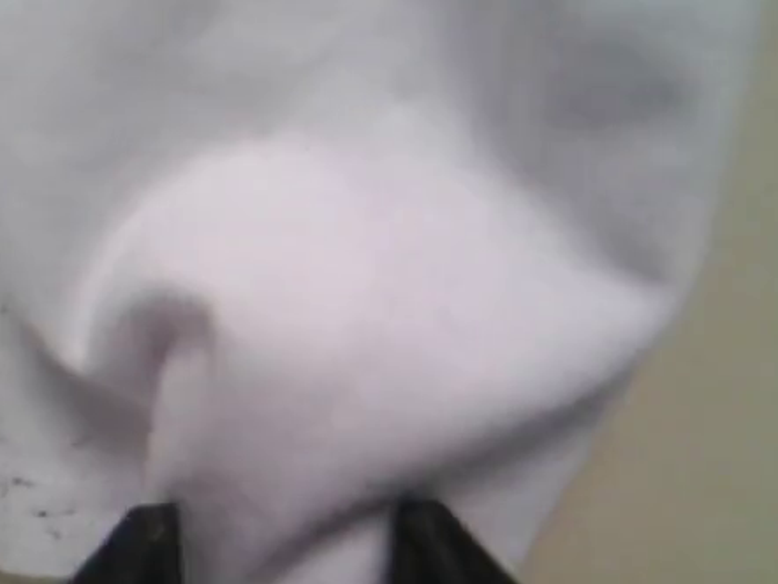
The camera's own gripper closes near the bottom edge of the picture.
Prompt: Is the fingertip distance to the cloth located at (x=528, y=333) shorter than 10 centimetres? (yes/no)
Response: yes

